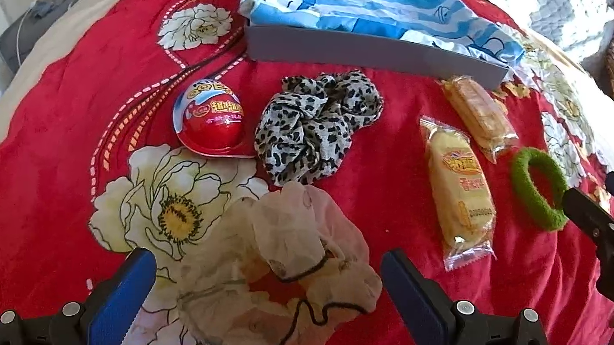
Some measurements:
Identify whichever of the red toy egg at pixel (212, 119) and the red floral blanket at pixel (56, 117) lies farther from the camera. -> The red floral blanket
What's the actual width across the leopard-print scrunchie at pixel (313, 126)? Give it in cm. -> Approximately 6.0 cm
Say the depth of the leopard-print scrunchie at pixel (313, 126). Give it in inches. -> Approximately 6.7 in
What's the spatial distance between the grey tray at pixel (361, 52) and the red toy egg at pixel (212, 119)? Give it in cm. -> Approximately 14.9 cm
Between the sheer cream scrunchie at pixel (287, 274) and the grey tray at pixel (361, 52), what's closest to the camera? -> The sheer cream scrunchie
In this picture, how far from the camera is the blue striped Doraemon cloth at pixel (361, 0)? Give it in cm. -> Approximately 31.9 cm
